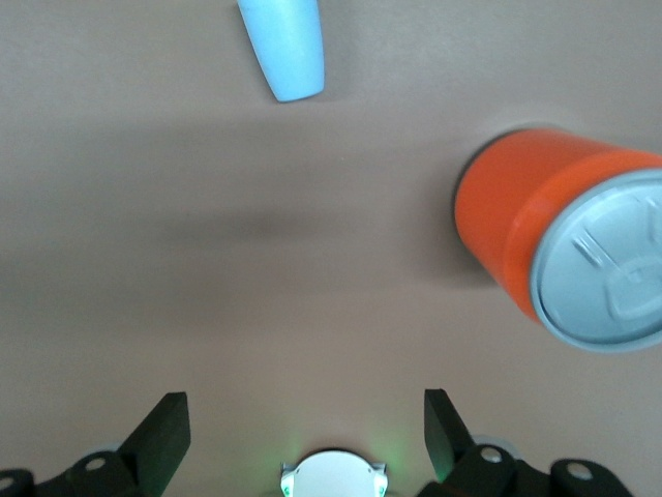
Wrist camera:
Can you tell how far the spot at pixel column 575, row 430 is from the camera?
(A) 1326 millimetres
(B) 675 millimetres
(B)
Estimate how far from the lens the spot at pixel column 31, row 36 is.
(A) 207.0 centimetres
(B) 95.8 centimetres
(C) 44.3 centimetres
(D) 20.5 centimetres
(C)
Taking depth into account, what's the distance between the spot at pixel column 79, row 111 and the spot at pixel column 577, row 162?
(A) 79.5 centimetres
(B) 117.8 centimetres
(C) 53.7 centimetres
(C)
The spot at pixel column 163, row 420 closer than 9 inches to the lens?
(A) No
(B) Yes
(B)
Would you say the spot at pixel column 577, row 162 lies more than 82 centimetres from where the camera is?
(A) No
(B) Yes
(A)
